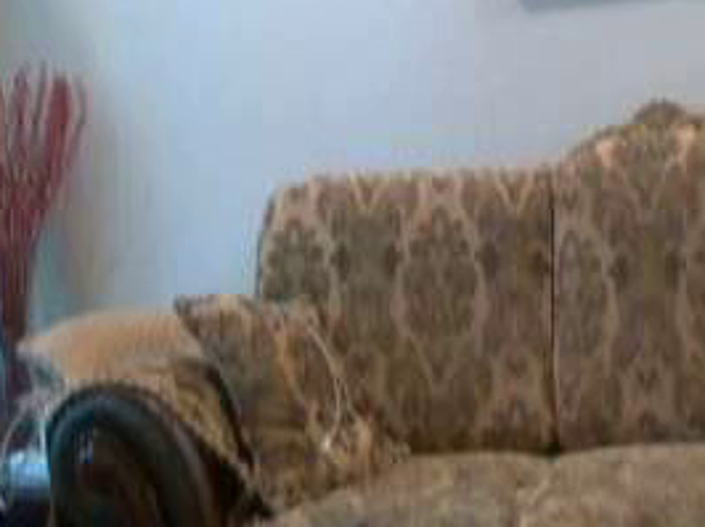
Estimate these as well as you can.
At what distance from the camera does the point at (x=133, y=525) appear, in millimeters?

1591

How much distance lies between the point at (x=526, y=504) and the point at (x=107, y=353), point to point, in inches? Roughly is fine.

41

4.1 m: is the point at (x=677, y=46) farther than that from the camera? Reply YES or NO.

NO

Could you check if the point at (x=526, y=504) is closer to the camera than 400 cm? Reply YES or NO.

YES

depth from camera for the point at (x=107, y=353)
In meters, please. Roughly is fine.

2.08

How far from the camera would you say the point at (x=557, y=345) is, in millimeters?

1889

